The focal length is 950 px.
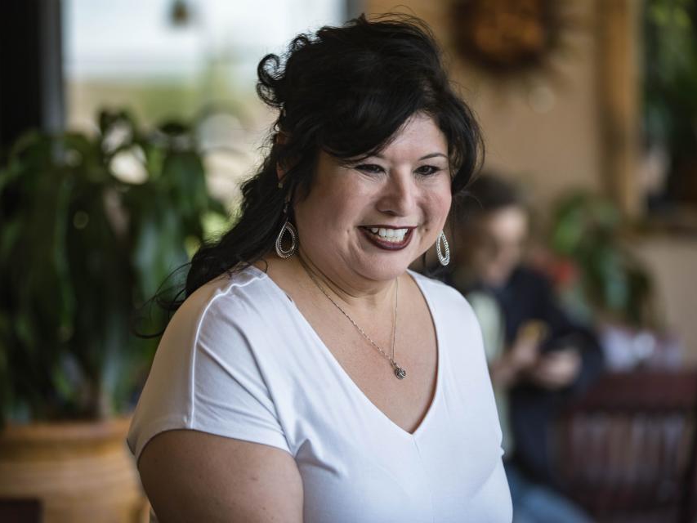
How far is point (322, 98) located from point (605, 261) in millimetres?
2800

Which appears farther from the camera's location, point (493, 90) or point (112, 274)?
point (493, 90)

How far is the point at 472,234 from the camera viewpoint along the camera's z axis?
270cm

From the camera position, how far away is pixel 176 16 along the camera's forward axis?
13.8 ft

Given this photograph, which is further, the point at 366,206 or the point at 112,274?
the point at 112,274

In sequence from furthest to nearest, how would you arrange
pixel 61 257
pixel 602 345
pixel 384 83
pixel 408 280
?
pixel 602 345
pixel 61 257
pixel 408 280
pixel 384 83

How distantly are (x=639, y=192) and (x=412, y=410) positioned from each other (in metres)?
2.92

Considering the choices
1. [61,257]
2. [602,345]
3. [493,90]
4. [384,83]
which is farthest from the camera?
[493,90]

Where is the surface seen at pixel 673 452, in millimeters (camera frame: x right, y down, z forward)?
(861, 505, 2507)

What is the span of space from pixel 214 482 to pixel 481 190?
1675 mm

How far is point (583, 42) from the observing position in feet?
13.1

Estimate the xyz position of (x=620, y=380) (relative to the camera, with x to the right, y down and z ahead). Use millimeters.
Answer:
(715, 312, 2488)

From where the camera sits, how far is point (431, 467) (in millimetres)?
1293

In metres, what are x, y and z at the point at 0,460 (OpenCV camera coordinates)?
(-0.82, 0.47, 2.23)

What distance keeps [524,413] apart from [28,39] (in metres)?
2.19

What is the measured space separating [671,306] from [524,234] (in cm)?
71

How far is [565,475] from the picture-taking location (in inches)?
104

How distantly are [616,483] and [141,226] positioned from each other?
4.71ft

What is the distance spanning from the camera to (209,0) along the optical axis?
4.24 metres

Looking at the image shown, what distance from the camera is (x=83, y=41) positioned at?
4136 mm

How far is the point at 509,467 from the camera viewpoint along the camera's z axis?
255cm

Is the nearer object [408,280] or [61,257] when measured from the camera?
[408,280]

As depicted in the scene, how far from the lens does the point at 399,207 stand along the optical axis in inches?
50.3
